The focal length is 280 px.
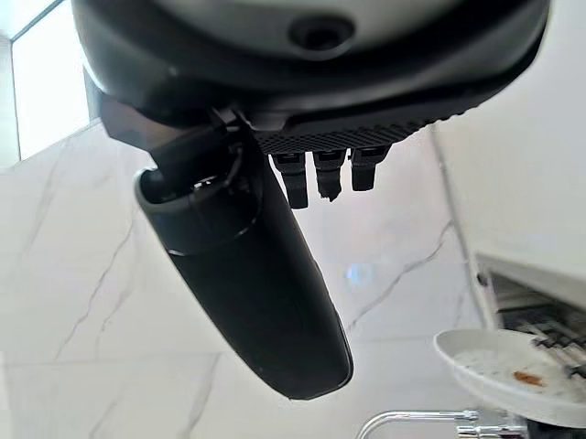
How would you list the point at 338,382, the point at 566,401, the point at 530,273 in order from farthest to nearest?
the point at 530,273 → the point at 566,401 → the point at 338,382

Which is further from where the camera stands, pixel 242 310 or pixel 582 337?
pixel 582 337

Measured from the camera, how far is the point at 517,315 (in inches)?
16.76

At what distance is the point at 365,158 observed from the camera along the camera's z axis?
161 millimetres

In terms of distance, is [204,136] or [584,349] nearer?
[204,136]

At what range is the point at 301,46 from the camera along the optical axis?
0.04 m

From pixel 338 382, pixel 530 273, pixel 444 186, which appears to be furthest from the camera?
pixel 444 186

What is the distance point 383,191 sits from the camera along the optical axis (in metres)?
0.63

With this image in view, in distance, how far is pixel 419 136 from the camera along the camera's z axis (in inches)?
23.72

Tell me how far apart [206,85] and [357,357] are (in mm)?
696

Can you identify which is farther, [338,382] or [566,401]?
[566,401]

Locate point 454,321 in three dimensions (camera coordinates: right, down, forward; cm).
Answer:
(33.7, 19.2, 57.9)

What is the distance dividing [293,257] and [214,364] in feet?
2.62

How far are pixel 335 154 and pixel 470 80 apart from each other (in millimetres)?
89

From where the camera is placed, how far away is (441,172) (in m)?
0.59

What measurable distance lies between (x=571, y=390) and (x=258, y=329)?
342 millimetres

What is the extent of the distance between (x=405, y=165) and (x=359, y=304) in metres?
0.33

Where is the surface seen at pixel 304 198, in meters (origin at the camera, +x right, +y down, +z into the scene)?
(0.008, -0.020, 0.178)

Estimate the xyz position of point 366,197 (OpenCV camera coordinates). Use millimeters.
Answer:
(173, -76, 646)

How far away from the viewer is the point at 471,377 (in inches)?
11.09

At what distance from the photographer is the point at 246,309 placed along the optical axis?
6.5cm

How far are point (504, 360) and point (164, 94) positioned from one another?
433mm

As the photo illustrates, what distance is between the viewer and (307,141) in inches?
3.06
